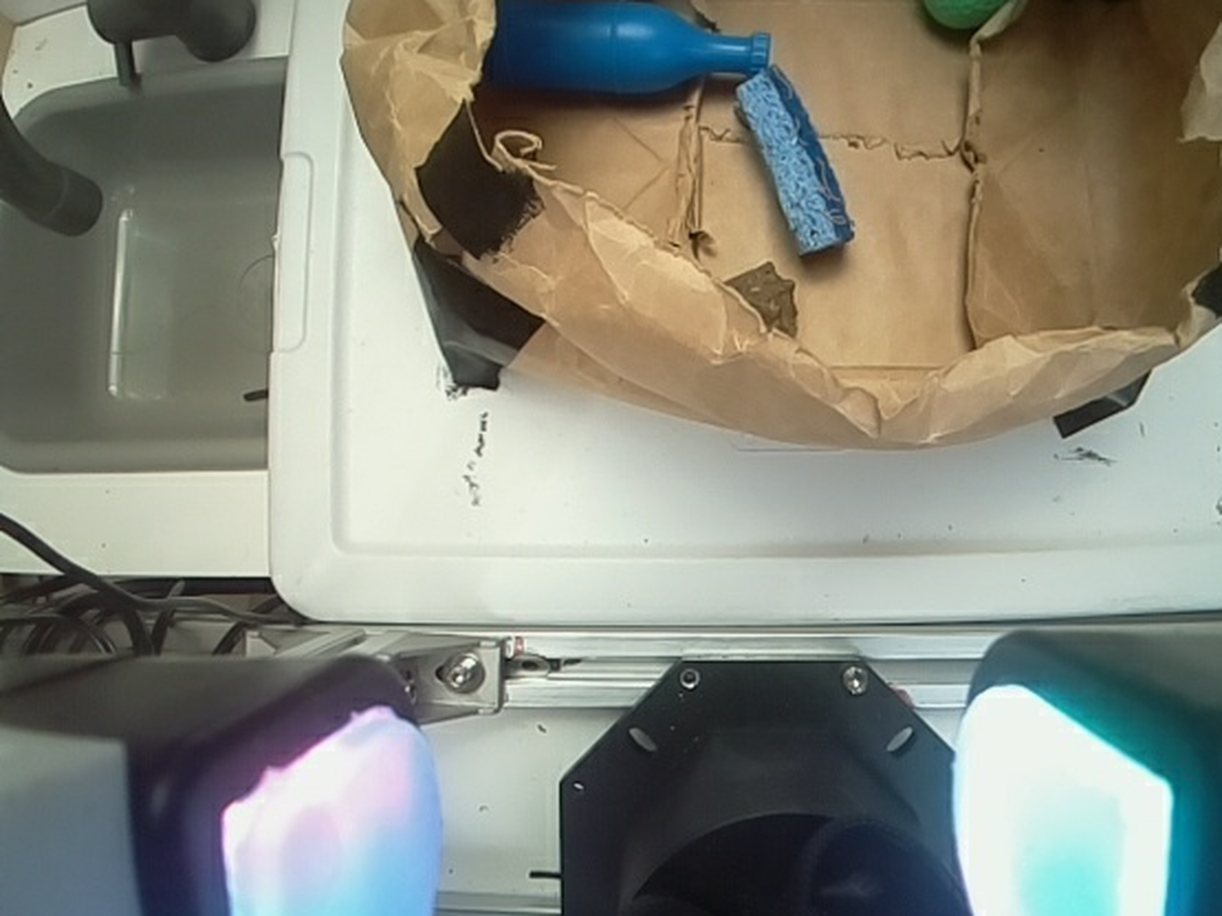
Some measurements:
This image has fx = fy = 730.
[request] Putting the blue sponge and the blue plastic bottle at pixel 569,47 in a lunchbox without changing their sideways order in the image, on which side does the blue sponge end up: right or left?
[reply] right
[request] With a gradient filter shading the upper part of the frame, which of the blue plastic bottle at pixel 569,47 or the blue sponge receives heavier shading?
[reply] the blue plastic bottle
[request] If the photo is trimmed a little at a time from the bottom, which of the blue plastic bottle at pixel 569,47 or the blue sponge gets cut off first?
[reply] the blue sponge
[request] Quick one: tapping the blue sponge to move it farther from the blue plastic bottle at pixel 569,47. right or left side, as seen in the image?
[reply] left
